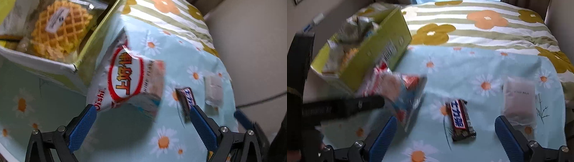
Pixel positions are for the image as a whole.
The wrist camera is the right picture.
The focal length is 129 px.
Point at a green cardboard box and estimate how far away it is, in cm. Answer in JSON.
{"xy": [376, 56], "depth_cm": 24.7}
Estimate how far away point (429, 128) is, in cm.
22.3
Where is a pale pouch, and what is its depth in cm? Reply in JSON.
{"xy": [519, 102], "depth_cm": 19.0}
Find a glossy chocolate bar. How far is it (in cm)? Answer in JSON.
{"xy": [461, 119], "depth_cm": 20.7}
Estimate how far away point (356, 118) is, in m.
0.255
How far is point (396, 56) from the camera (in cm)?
31.7
